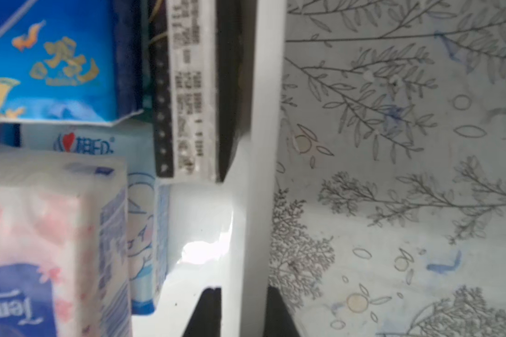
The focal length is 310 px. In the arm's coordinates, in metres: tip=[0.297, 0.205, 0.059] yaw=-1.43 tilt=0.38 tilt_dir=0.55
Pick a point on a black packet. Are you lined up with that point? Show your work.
Black packet: pixel (198, 53)
Going straight down, the gripper lands at: (240, 304)
Error right in the image: about -0.011 m
Error up in the image: about 0.070 m
Image right, in the arm's axes = (cos(yaw), sin(yaw)) = (cos(-1.43), sin(-1.43)) = (0.140, -0.990)
Image up, in the arm's axes = (-sin(yaw), cos(yaw)) = (0.990, 0.140)
Move = error right * image right + error up * image up = -0.011 * (0.140, -0.990) + 0.070 * (0.990, 0.140) = (0.068, 0.021) m
New position = tip + move = (0.297, 0.205) + (0.068, 0.021) = (0.365, 0.226) m
Length of the move = sqrt(0.068^2 + 0.021^2) = 0.071 m
Lined up (within 0.02 m)? 0.071 >= 0.02, so no
